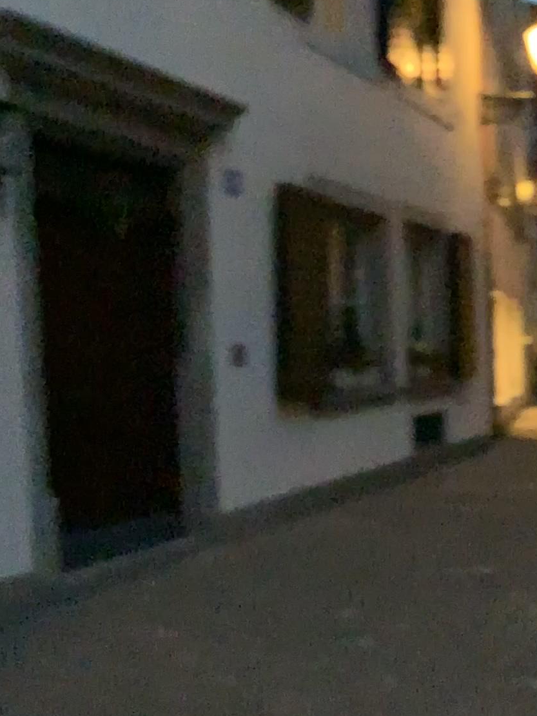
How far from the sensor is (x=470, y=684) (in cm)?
392

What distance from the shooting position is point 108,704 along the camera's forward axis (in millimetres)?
3727

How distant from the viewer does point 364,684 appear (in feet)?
12.9

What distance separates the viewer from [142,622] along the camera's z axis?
4.75 m
